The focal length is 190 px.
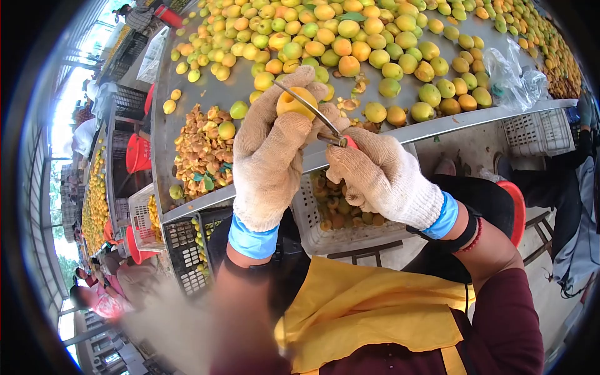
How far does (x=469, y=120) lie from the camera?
254mm

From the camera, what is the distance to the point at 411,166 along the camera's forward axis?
6.69 inches

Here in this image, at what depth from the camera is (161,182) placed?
495 mm

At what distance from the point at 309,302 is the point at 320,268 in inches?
2.93

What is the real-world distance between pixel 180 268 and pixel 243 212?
3.199ft

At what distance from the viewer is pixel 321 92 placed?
17.1cm

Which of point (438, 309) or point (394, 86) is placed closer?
point (438, 309)

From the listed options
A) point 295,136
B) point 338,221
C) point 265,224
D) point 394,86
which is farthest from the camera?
point 338,221

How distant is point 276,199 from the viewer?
18.2 centimetres

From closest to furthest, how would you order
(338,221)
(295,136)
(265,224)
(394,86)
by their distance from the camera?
(295,136), (265,224), (394,86), (338,221)

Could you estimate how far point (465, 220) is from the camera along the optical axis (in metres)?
0.175

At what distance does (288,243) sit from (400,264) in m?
0.678

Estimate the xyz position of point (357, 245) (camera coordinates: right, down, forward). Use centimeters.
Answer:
(10.8, 14.3, 49.2)

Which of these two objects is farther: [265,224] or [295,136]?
[265,224]

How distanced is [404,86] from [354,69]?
13.3 cm

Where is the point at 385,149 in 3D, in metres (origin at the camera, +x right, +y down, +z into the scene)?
(0.063, -0.039, 0.167)

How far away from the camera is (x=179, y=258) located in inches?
31.44

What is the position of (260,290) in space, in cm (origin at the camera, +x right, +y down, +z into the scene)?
(-7.8, 13.6, 23.1)

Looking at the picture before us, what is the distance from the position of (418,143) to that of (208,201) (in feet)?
2.528

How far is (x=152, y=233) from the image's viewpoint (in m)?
1.046

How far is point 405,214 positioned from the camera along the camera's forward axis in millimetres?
180

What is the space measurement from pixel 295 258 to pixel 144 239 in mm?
1502
